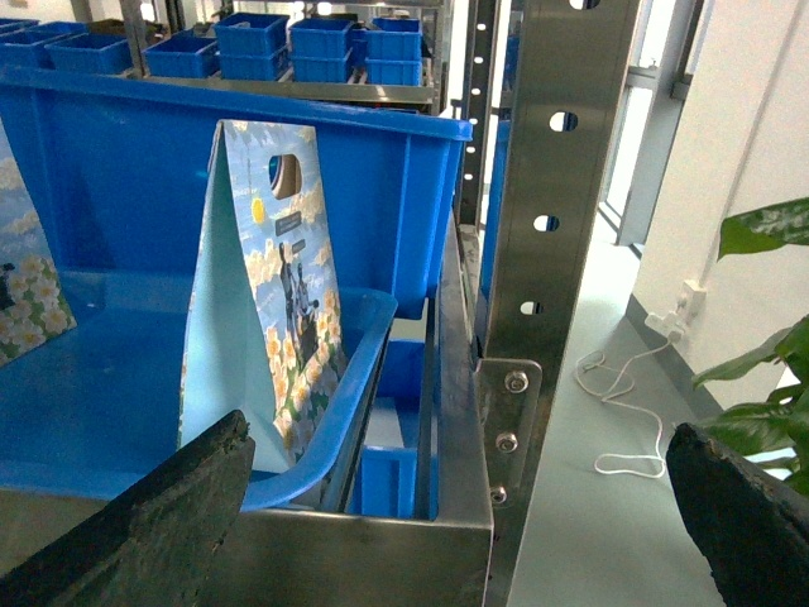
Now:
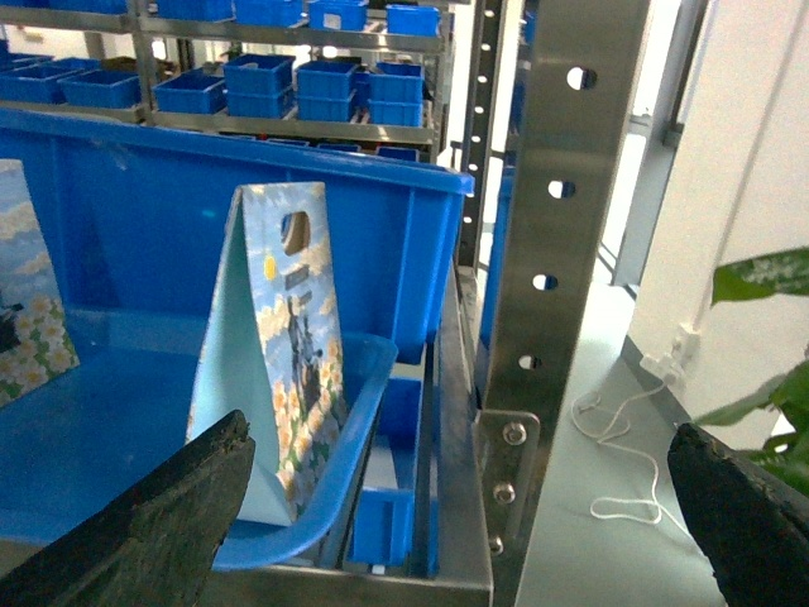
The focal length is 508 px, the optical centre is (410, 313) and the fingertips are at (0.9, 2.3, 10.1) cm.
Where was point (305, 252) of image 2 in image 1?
[296, 198]
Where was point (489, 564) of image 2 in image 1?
[490, 507]
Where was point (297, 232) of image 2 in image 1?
[288, 176]
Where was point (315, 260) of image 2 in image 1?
[308, 207]
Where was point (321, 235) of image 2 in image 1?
[313, 182]
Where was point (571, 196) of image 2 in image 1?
[574, 130]
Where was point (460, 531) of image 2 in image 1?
[461, 475]
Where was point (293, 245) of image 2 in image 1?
[284, 191]
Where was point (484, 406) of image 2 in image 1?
[485, 355]
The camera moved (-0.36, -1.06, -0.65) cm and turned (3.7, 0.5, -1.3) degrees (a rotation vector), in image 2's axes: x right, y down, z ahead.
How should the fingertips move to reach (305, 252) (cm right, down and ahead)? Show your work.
Match in image 1: (296, 198)
Lens distortion: small
Without the rotation = (296, 198) rotated by (-3.7, -0.5, 1.3) degrees = (295, 229)
Shift in y = 229 - 252 = -23 px
Pixels from centre = 229 - 313 = -84 px
Depth = (focal length * move down - pixels from centre * move ahead) / shift = (508 * (-1.06) - (-84) * (-0.65)) / (-23) = (-538.48 - 54.6) / (-23) = -593.08 / (-23) = 25.8 cm
Right of the camera = (x - centre x) * depth / focal length = (305 - 410) * 25.8 / 508 = -5.3 cm
Down from the camera = (y - centre y) * depth / focal length = (252 - 313) * 25.8 / 508 = -3.1 cm
From the fingertips = (right, down, depth) - fingertips = (-5.3, -3.1, 25.8) - (0.9, 2.3, 10.1) = (-6.2, -5.4, 15.7) cm
Between the fingers? no
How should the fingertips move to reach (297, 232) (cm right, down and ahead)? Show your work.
Match in image 1: (288, 176)
Lens distortion: small
Without the rotation = (288, 176) rotated by (-3.7, -0.5, 1.3) degrees = (288, 208)
Shift in y = 208 - 232 = -24 px
Pixels from centre = 208 - 313 = -105 px
Depth = (focal length * move down - pixels from centre * move ahead) / shift = (508 * (-1.06) - (-105) * (-0.65)) / (-24) = (-538.48 - 68.25) / (-24) = -606.73 / (-24) = 25.3 cm
Right of the camera = (x - centre x) * depth / focal length = (297 - 410) * 25.3 / 508 = -5.6 cm
Down from the camera = (y - centre y) * depth / focal length = (232 - 313) * 25.3 / 508 = -4.0 cm
From the fingertips = (right, down, depth) - fingertips = (-5.6, -4.0, 25.3) - (0.9, 2.3, 10.1) = (-6.5, -6.3, 15.2) cm
Between the fingers? no
